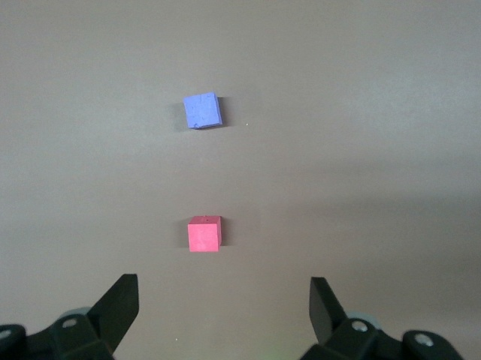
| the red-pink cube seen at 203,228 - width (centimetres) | 6.5 |
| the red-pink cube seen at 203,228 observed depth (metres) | 0.593 |
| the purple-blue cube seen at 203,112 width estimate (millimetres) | 63 |
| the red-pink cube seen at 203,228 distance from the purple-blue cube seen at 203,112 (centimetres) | 23.1 |
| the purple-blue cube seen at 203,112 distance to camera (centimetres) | 55.6 |
